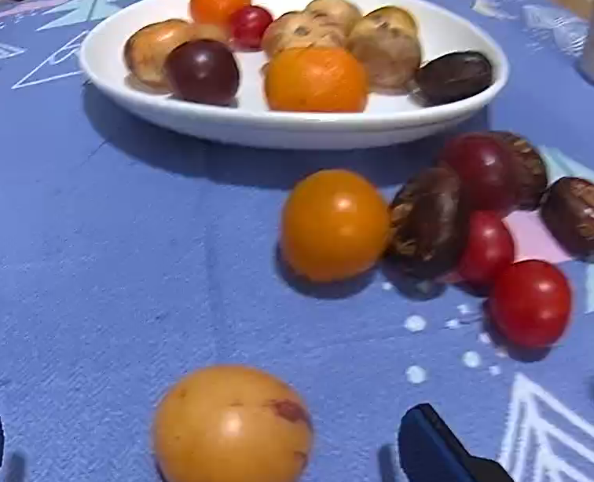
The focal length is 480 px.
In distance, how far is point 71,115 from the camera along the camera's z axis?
255 mm

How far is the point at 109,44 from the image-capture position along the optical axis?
0.901 ft

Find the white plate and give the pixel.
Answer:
(126, 87)

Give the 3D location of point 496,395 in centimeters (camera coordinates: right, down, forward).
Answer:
(6.8, 4.9, 14.5)

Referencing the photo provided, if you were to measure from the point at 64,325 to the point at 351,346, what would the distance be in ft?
0.323

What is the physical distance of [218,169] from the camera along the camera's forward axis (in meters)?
0.219

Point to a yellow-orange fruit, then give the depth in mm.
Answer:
[232,439], 101 mm

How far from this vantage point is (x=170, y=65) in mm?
219

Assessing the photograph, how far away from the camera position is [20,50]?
13.27 inches

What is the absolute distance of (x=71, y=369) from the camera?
0.139 metres

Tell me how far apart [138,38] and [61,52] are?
135 mm

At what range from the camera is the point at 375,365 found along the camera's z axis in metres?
0.151

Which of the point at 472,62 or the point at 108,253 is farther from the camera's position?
the point at 472,62

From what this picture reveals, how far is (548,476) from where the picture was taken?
0.409ft

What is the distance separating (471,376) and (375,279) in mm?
50

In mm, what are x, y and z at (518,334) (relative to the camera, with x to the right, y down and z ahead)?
(76, 29, 149)

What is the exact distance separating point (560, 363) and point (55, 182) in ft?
0.759

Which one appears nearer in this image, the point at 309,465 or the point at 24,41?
the point at 309,465

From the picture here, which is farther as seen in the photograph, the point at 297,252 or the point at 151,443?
the point at 297,252

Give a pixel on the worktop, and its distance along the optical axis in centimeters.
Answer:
[48, 268], 17.0 centimeters
